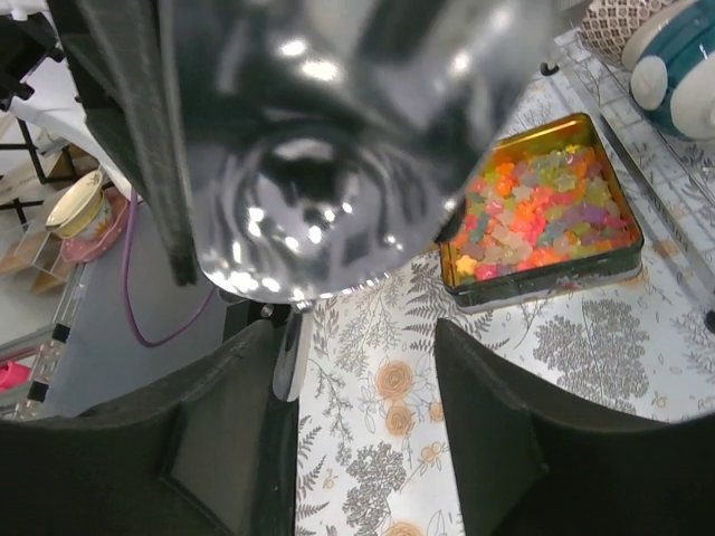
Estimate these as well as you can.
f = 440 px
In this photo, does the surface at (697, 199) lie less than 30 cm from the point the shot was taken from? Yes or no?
No.

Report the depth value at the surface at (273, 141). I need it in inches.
The depth is 3.4 in.

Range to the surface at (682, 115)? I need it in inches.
Roughly 13.9 in.

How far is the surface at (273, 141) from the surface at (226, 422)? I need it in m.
0.060 m

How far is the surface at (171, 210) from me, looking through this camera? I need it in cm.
The depth is 8.7 cm.

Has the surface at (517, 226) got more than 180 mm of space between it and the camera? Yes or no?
Yes.

